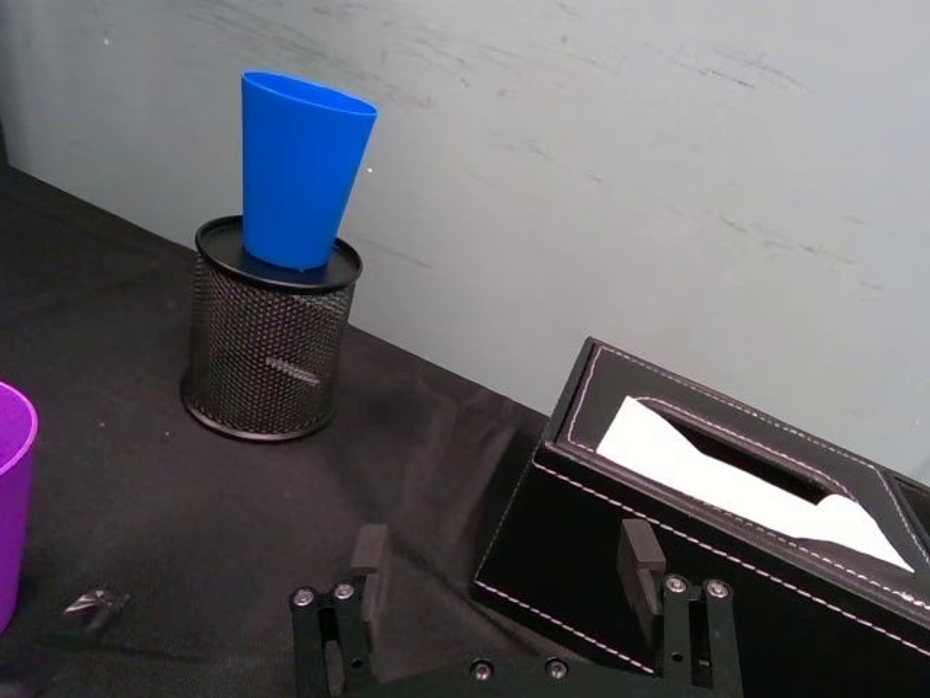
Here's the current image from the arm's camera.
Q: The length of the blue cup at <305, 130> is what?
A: It measures roughly 9.3 centimeters.
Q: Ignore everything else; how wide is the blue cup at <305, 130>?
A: 5.1 centimeters, roughly.
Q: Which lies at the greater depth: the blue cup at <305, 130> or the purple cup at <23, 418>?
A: I think the blue cup.
